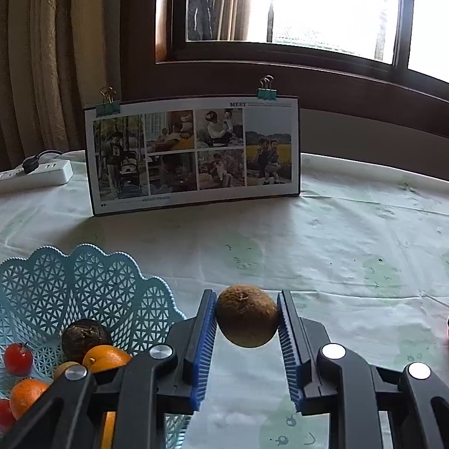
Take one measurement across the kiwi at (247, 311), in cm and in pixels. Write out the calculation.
Physical size ≈ 2.6 cm
Opposite edges: (247, 284), (247, 347)
Size in pixels = 347 − 284 = 63 px
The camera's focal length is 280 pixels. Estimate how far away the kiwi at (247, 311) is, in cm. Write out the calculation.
Depth = focal length × physical size / size in pixels = 280 × 2.6 / 63 = 11.6 cm
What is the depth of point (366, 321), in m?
0.232
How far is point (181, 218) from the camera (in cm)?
34.8
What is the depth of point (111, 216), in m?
0.346
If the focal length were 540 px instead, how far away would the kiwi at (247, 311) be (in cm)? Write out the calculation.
Depth = focal length × physical size / size in pixels = 540 × 2.6 / 63 = 22.3 cm
